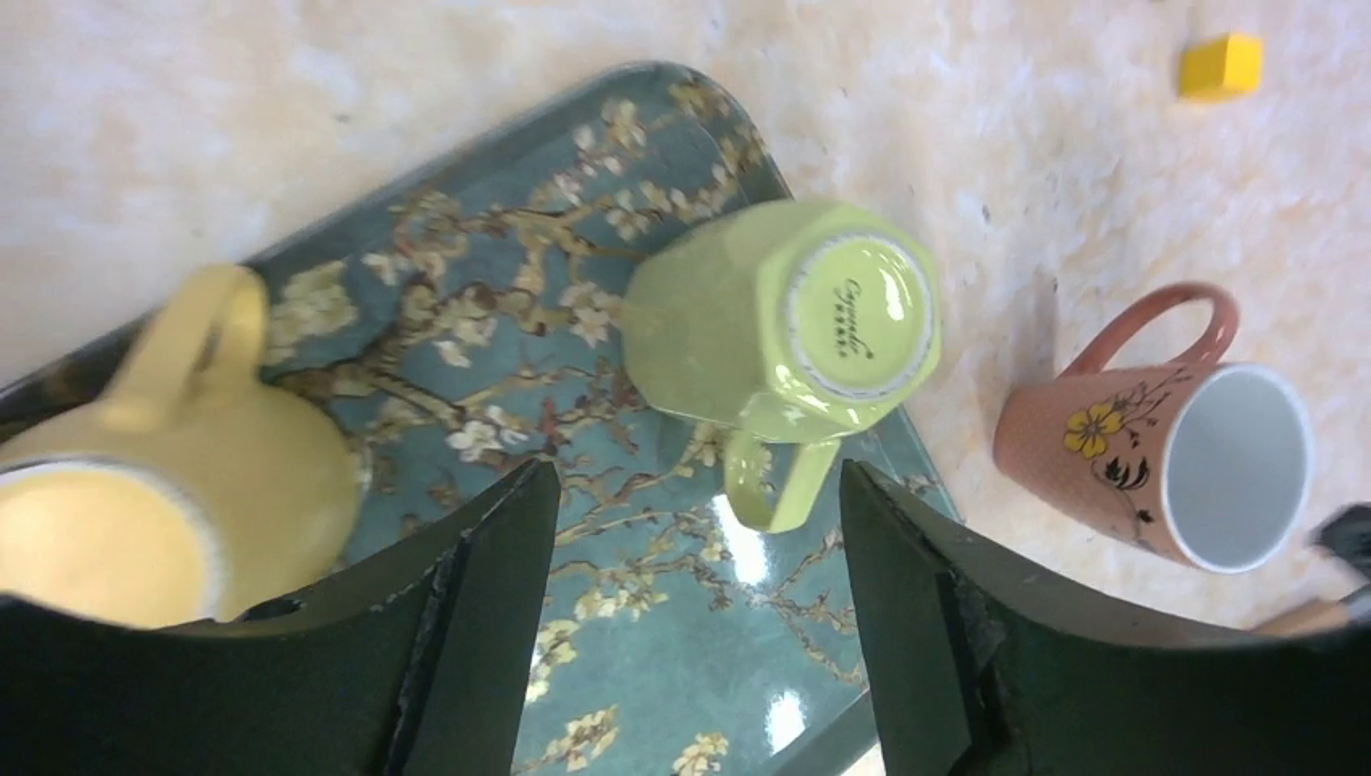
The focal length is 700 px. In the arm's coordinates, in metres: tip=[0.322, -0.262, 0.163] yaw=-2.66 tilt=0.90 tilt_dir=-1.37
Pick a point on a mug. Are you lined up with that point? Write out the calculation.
Mug: pixel (793, 324)
Where the gripper would land if it went straight down: (582, 432)
Offset right in the image ≈ 0.036 m
Offset up in the image ≈ 0.036 m
Image right, in the arm's axes = (cos(yaw), sin(yaw)) = (cos(-2.66), sin(-2.66)) = (-0.886, -0.463)
Image up, in the arm's axes = (-sin(yaw), cos(yaw)) = (0.463, -0.886)
Move = offset right * image right + offset up * image up = 0.036 * (-0.886, -0.463) + 0.036 * (0.463, -0.886) = (-0.015, -0.049) m
Target = tip + move = (0.322, -0.262) + (-0.015, -0.049) = (0.307, -0.311) m
Distance to move = sqrt((-0.015)^2 + (-0.049)^2) = 0.051 m
Lined up (within 0.02 m)? 0.051 >= 0.02, so no
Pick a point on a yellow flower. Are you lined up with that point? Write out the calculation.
Yellow flower: pixel (1093, 429)
Where the gripper would land if it went straight down: (582, 432)
Offset right in the image ≈ 0.198 m
Offset up in the image ≈ 0.001 m
Image right, in the arm's axes = (cos(yaw), sin(yaw)) = (cos(-2.66), sin(-2.66)) = (-0.886, -0.463)
Image up, in the arm's axes = (-sin(yaw), cos(yaw)) = (0.463, -0.886)
Move = offset right * image right + offset up * image up = 0.198 * (-0.886, -0.463) + 0.001 * (0.463, -0.886) = (-0.175, -0.093) m
Target = tip + move = (0.322, -0.262) + (-0.175, -0.093) = (0.147, -0.355) m
Distance to move = sqrt((-0.175)^2 + (-0.093)^2) = 0.198 m
Lined up (within 0.02 m)? 0.198 >= 0.02, so no
